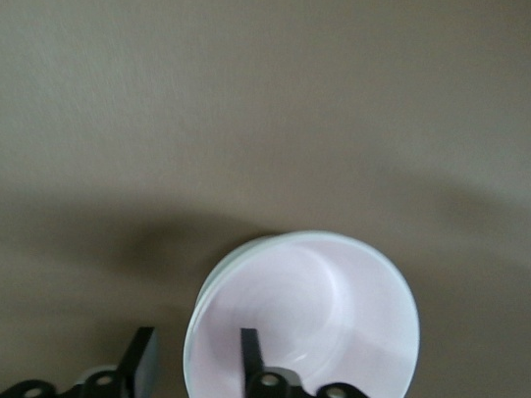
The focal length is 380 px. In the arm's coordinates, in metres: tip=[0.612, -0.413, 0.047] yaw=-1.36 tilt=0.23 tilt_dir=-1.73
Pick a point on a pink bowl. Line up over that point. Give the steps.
Pink bowl: at (326, 310)
Where the gripper would land: (193, 336)
Offset right in the picture ≈ 0.084 m
Offset up in the picture ≈ -0.011 m (measured in the arm's xy plane; from this camera angle, the point appears above the landing spot)
Picture right, in the arm's axes = (cos(yaw), sin(yaw)) = (cos(-1.36), sin(-1.36)) = (0.209, -0.978)
Picture up, in the arm's axes = (-sin(yaw), cos(yaw)) = (0.978, 0.209)
Move = offset right * picture right + offset up * picture up = 0.084 * (0.209, -0.978) + (-0.011) * (0.978, 0.209) = (0.007, -0.084) m
New position = tip + move = (0.612, -0.413) + (0.007, -0.084) = (0.619, -0.497) m
Distance to move = sqrt(0.007^2 + (-0.084)^2) = 0.084 m
Lined up before the move (within 0.02 m)? 0.084 >= 0.02, so no
